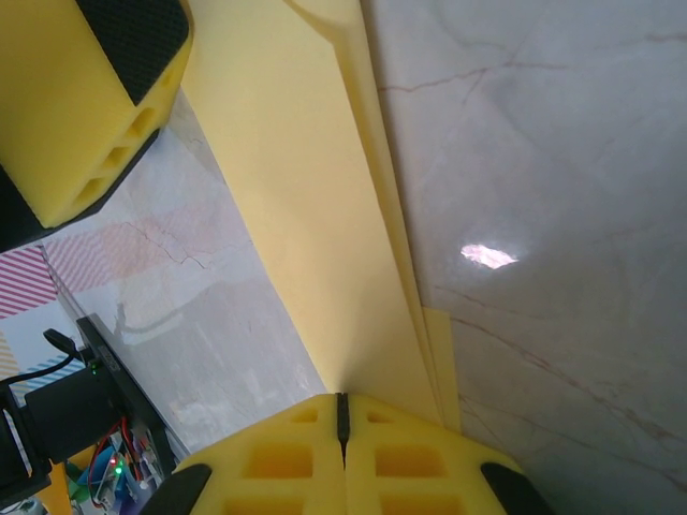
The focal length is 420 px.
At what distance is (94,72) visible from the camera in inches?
3.56

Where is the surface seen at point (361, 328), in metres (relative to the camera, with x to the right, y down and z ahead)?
(0.004, 0.013, 0.080)

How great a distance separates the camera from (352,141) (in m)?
0.07

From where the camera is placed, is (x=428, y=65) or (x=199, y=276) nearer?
(x=428, y=65)

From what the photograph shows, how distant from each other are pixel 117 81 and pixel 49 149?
23 millimetres

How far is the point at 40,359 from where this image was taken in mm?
607

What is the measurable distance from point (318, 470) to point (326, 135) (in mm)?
52

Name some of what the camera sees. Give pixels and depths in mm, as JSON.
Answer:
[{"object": "layered paper", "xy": [301, 193], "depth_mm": 80}]

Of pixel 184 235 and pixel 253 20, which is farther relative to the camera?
pixel 184 235

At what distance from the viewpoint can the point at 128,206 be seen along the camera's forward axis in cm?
17.7

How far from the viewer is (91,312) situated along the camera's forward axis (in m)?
0.39

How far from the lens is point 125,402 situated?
33.9 cm

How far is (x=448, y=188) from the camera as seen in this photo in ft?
0.19

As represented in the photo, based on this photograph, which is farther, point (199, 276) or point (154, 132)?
point (199, 276)

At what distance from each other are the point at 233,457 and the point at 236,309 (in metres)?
0.06

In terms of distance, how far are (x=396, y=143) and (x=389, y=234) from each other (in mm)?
14

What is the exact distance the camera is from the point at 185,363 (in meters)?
0.19

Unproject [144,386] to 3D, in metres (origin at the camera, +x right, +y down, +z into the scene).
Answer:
(-0.140, 0.092, 0.303)
